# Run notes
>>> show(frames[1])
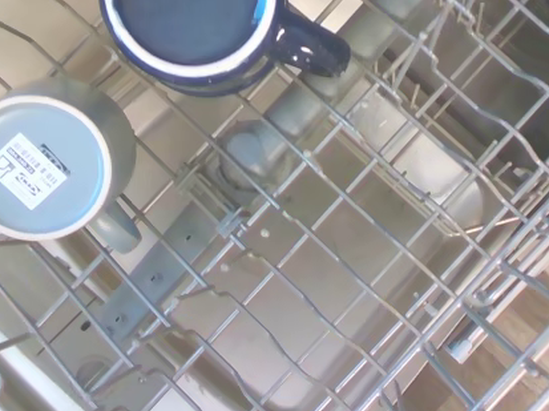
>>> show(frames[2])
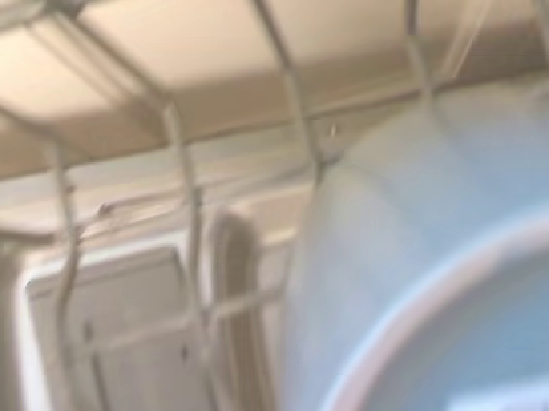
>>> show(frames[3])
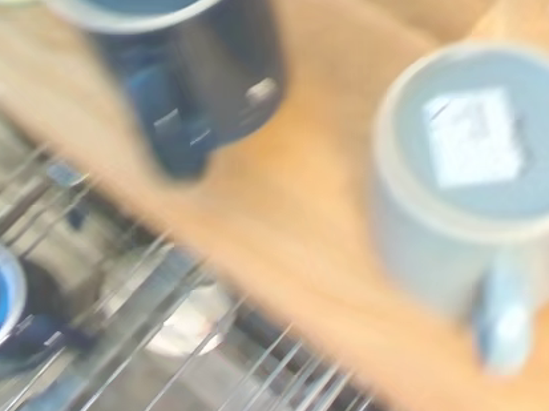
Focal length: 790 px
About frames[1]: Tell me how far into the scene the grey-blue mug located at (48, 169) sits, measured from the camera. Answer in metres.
0.422 meters

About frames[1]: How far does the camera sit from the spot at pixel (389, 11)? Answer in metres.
0.490 meters

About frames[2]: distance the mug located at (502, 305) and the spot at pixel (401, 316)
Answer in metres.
0.011 meters

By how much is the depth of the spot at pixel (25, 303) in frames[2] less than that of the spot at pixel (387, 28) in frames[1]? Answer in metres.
0.084 meters

